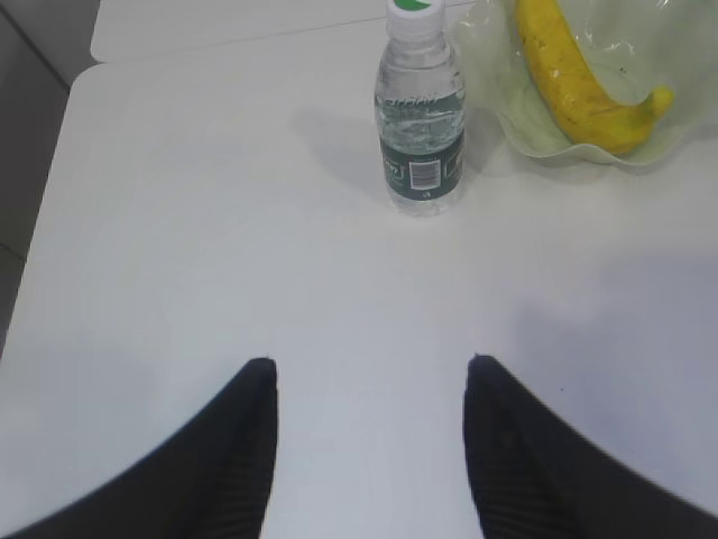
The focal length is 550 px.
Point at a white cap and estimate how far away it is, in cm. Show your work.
Position in the image: (412, 19)
Edge pixels: (387, 20), (443, 20)
Size in the image = 443 − 387 = 56 px
Physical size ≈ 2.9 cm
Distance = focal length × physical size / size in the image = 550 × 2.9 / 56 = 28.5 cm
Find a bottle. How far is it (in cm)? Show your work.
Position in the image: (420, 83)
Edge pixels: (375, 108), (462, 108)
Size in the image = 462 − 375 = 87 px
Physical size ≈ 5.4 cm
Distance = focal length × physical size / size in the image = 550 × 5.4 / 87 = 34.1 cm
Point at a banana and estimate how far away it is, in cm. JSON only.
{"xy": [589, 117], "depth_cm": 40.3}
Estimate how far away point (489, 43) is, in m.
0.464
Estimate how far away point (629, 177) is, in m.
0.417
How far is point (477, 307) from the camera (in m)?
0.382
